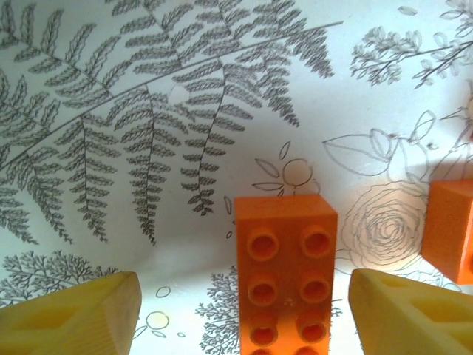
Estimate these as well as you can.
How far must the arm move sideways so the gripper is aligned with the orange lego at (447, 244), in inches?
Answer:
Should be 2.8 inches right.
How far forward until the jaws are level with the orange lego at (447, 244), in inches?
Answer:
I'd say 0.4 inches.
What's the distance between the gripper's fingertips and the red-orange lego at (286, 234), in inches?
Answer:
That's about 0.9 inches.
